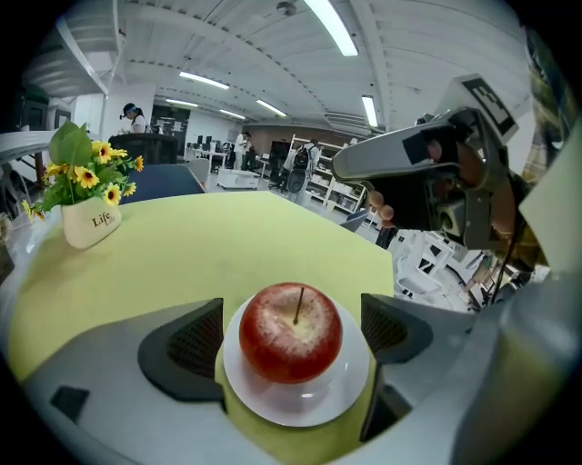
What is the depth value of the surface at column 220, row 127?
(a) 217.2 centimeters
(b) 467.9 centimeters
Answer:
(b) 467.9 centimeters
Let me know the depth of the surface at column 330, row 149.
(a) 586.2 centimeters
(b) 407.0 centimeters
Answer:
(b) 407.0 centimeters
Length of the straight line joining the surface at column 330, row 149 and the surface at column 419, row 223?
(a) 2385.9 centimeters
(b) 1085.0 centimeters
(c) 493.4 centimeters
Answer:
(c) 493.4 centimeters
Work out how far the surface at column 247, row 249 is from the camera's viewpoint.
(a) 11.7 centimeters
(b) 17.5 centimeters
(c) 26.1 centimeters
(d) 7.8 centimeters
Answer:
(c) 26.1 centimeters
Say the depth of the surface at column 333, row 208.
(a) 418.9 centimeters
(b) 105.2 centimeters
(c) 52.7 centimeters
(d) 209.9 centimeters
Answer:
(a) 418.9 centimeters
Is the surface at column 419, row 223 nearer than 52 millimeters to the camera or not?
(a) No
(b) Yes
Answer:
(a) No
